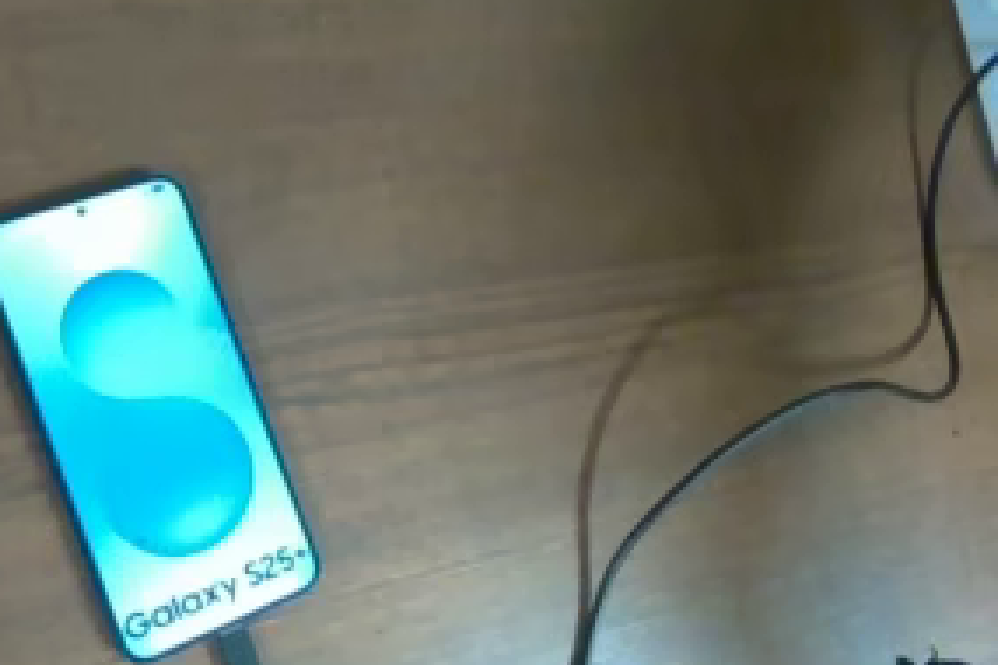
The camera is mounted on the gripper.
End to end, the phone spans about 15.8 centimeters.
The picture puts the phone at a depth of 39.7 centimeters.
